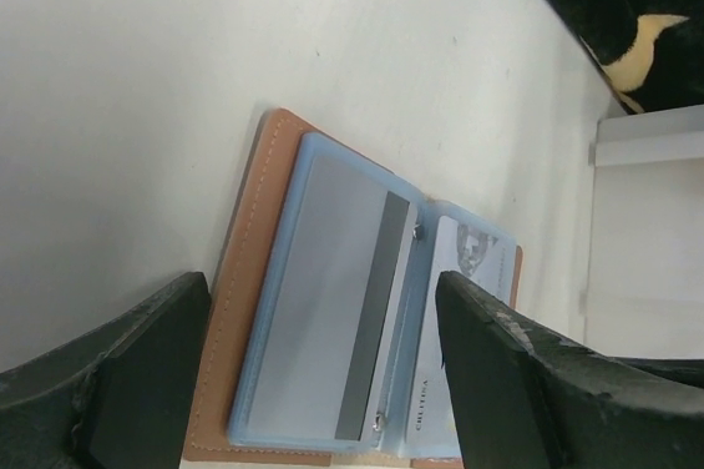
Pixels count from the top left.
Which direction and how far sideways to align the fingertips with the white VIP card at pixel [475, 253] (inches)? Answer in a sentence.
Measured sideways from the fingers, the position of the white VIP card at pixel [475, 253] is 2.5 in to the right.
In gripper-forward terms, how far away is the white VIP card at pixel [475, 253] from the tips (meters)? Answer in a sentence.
For the fingertips to be even with the white VIP card at pixel [475, 253], the arm must advance 0.048 m.
